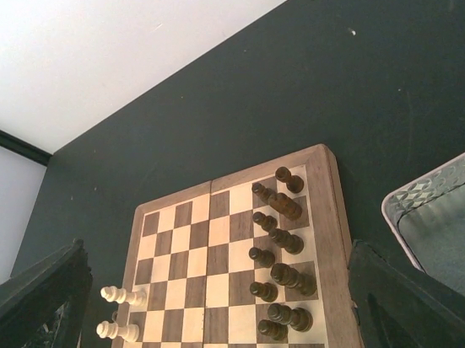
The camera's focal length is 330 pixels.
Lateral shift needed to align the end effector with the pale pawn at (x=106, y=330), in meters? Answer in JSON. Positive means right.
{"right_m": -0.111}
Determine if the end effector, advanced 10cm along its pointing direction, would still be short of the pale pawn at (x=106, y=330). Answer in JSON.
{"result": true}
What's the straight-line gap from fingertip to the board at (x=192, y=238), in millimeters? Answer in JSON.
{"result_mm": 293}
